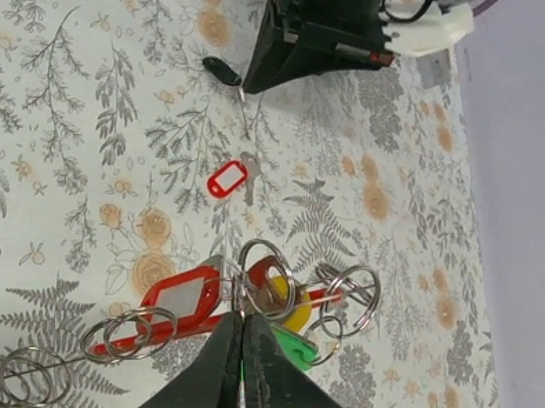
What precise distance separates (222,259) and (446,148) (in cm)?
45.7

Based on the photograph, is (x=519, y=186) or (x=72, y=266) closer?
(x=72, y=266)

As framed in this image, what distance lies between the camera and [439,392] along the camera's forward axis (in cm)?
62.1

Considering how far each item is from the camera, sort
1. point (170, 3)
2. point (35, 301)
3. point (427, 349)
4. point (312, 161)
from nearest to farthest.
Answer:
point (35, 301) < point (170, 3) < point (312, 161) < point (427, 349)

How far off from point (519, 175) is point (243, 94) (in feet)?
1.51

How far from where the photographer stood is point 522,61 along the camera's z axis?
83.4 centimetres

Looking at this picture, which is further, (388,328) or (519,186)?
(519,186)

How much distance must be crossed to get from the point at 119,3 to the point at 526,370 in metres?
0.66

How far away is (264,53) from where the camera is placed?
0.46 meters

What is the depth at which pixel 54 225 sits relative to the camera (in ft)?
1.23

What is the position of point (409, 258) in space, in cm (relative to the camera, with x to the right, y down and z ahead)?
(16.4, 6.6, 65.4)

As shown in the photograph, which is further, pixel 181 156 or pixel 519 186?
pixel 519 186

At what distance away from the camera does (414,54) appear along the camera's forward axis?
1.467 ft

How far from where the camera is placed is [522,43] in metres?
0.84

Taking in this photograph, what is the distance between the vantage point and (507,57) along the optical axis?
33.61 inches

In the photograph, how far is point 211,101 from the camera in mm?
510

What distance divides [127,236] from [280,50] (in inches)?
7.70

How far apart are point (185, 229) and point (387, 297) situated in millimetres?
267

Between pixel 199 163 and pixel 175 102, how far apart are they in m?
0.06

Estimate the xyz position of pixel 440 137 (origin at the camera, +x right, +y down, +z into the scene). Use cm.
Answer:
(23.8, -9.3, 78.8)

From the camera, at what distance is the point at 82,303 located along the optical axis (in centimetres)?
37.1

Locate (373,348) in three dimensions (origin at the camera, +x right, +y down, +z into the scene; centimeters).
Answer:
(10.6, 15.2, 56.4)

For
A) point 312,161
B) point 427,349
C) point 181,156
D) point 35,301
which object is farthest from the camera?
point 427,349
